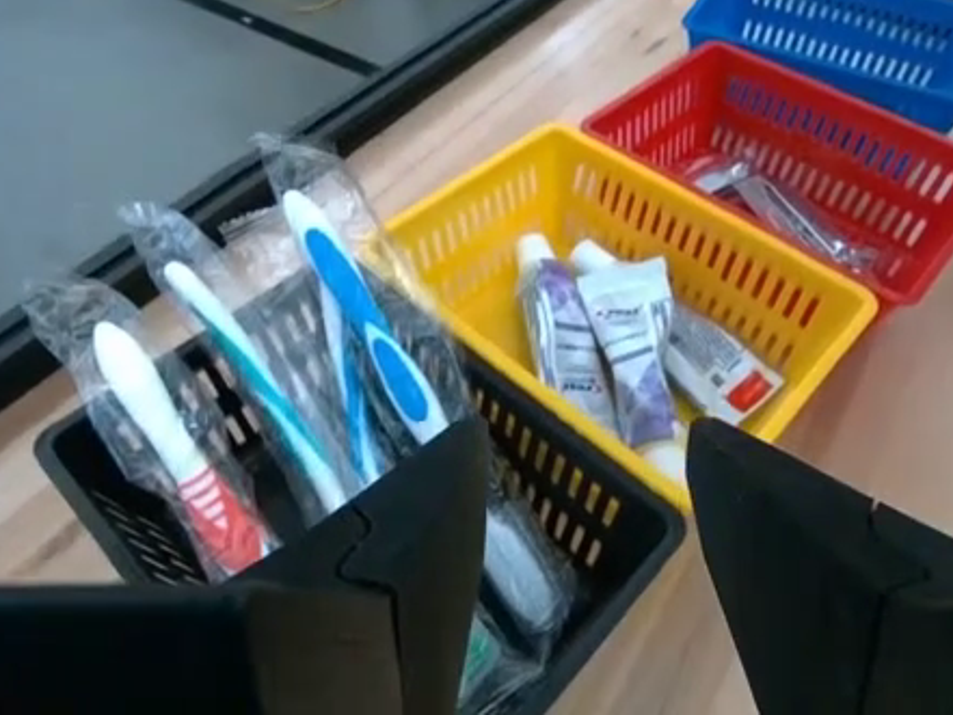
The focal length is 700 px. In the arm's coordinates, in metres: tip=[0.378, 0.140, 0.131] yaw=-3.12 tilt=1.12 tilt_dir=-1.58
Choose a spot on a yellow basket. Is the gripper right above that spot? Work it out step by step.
Yellow basket: at (558, 186)
Going straight down, the gripper lands at: (555, 652)
Gap right in the image ≈ 0.007 m
Gap up in the image ≈ 0.203 m
Image right, in the arm's axes = (cos(yaw), sin(yaw)) = (cos(-3.12), sin(-3.12)) = (-1.000, -0.022)
Image up, in the arm's axes = (-sin(yaw), cos(yaw)) = (0.022, -1.000)
Move = gap right × image right + gap up × image up = 0.007 × (-1.000, -0.022) + 0.203 × (0.022, -1.000) = (-0.003, -0.203) m
Goal = tip + move = (0.378, 0.140) + (-0.003, -0.203) = (0.375, -0.063) m
Length of the move = √((-0.003)² + (-0.203)²) = 0.203 m
Lined up (within 0.02 m)? 0.203 ≥ 0.02, so no
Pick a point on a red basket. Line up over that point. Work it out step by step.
Red basket: at (900, 184)
Going straight down, the gripper lands at: (555, 652)
Gap right in the image ≈ 0.167 m
Gap up in the image ≈ 0.212 m
Image right, in the arm's axes = (cos(yaw), sin(yaw)) = (cos(-3.12), sin(-3.12)) = (-1.000, -0.022)
Image up, in the arm's axes = (-sin(yaw), cos(yaw)) = (0.022, -1.000)
Move = gap right × image right + gap up × image up = 0.167 × (-1.000, -0.022) + 0.212 × (0.022, -1.000) = (-0.162, -0.216) m
Goal = tip + move = (0.378, 0.140) + (-0.162, -0.216) = (0.216, -0.076) m
Length of the move = √((-0.162)² + (-0.216)²) = 0.270 m
Already lined up (within 0.02 m)? 0.270 ≥ 0.02, so no
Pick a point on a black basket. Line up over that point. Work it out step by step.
Black basket: at (616, 530)
Going straight down, the gripper lands at: (555, 652)
Gap right in the image ≈ 0.020 m
Gap up in the image ≈ 0.040 m
Image right, in the arm's axes = (cos(yaw), sin(yaw)) = (cos(-3.12), sin(-3.12)) = (-1.000, -0.022)
Image up, in the arm's axes = (-sin(yaw), cos(yaw)) = (0.022, -1.000)
Move = gap right × image right + gap up × image up = 0.020 × (-1.000, -0.022) + 0.040 × (0.022, -1.000) = (-0.019, -0.040) m
Goal = tip + move = (0.378, 0.140) + (-0.019, -0.040) = (0.359, 0.100) m
Length of the move = √((-0.019)² + (-0.040)²) = 0.044 m
Already lined up (within 0.02 m)? 0.044 ≥ 0.02, so no
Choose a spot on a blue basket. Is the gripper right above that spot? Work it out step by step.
Blue basket: at (880, 37)
Going straight down, the gripper lands at: (555, 652)
Gap right in the image ≈ 0.207 m
Gap up in the image ≈ 0.358 m
Image right, in the arm's axes = (cos(yaw), sin(yaw)) = (cos(-3.12), sin(-3.12)) = (-1.000, -0.022)
Image up, in the arm's axes = (-sin(yaw), cos(yaw)) = (0.022, -1.000)
Move = gap right × image right + gap up × image up = 0.207 × (-1.000, -0.022) + 0.358 × (0.022, -1.000) = (-0.199, -0.363) m
Goal = tip + move = (0.378, 0.140) + (-0.199, -0.363) = (0.179, -0.223) m
Length of the move = √((-0.199)² + (-0.363)²) = 0.414 m
Lined up (within 0.02 m)? 0.414 ≥ 0.02, so no
